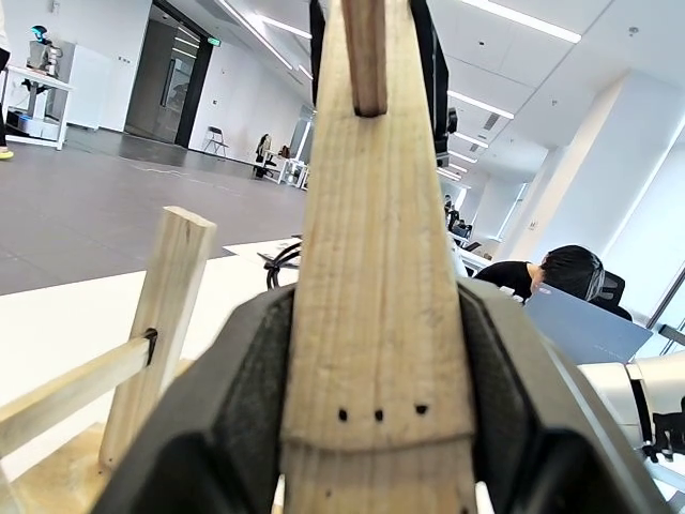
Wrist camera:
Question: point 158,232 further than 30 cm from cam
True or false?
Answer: false

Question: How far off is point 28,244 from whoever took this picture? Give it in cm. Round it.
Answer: About 157 cm.

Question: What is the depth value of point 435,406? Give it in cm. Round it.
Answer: It's 7 cm away.

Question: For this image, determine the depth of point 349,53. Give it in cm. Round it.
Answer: It's roughly 9 cm from the lens.

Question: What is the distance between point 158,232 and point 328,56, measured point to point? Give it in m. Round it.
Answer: About 0.13 m, straight-line.

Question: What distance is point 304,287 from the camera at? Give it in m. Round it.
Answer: 0.08 m.

